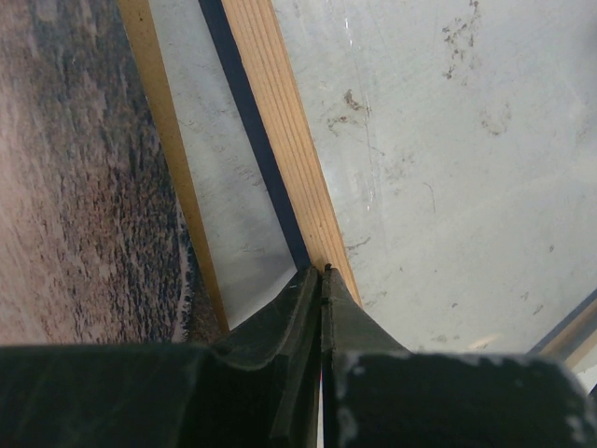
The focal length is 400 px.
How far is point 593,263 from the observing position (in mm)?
292

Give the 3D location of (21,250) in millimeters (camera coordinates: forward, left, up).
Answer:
(118, 76, -7)

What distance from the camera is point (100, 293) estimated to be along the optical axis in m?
0.129

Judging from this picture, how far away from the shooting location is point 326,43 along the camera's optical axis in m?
0.149

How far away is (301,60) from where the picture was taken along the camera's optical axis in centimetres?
14.7

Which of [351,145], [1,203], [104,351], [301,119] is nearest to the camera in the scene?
[104,351]

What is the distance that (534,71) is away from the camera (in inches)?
8.17

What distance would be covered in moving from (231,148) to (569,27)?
20.6 centimetres

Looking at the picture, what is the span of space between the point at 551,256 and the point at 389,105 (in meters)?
0.177

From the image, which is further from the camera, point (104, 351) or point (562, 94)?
point (562, 94)

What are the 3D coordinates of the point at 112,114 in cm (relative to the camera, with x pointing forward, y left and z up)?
(11.9, 5.2, 3.1)

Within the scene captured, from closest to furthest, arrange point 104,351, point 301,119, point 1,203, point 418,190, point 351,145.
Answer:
1. point 104,351
2. point 1,203
3. point 301,119
4. point 351,145
5. point 418,190

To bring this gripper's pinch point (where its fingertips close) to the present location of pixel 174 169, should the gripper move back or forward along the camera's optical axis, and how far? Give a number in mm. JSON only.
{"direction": "back", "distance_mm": 19}

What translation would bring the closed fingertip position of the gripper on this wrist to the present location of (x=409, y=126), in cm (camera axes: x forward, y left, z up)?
(2.8, -4.1, 6.2)

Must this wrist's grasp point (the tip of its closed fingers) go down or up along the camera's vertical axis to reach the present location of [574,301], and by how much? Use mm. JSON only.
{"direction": "down", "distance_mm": 40}

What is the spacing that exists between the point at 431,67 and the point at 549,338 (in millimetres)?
227

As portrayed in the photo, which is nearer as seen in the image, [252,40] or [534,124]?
[252,40]

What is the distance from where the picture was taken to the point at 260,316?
95 mm

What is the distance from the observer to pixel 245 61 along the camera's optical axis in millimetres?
129

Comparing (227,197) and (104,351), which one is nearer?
(104,351)

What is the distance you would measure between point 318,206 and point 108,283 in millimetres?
71

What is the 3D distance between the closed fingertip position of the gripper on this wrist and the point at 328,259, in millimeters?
7

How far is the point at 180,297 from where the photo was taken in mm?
140

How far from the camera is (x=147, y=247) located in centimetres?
13.2

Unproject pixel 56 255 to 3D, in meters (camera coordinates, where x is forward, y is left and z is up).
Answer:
(0.122, 0.069, -0.009)

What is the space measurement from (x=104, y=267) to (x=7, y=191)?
0.104 feet
